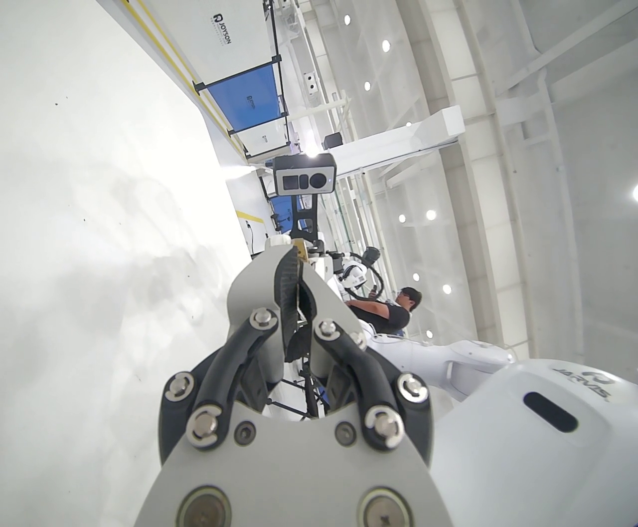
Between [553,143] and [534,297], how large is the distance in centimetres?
196.4

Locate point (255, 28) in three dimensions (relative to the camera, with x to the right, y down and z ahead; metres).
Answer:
(-0.458, -2.377, 2.240)

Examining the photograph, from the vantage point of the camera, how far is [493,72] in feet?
9.115

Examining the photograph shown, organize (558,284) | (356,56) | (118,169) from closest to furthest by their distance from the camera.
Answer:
(118,169)
(558,284)
(356,56)

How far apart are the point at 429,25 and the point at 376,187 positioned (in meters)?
2.854

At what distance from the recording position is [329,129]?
518.6 cm

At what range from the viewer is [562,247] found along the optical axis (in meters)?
2.618

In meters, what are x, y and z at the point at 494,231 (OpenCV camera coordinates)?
(2.707, -0.490, 3.242)

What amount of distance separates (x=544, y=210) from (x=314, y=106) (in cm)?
435.0

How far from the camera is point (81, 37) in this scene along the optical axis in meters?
0.232

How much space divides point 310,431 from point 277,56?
3.679 m

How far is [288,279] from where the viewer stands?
11.7 centimetres

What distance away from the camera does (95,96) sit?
0.802ft

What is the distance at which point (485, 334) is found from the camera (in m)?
3.848

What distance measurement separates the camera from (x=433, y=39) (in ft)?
9.970

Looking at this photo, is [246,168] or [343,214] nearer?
[246,168]

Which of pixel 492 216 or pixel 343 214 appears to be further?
pixel 343 214

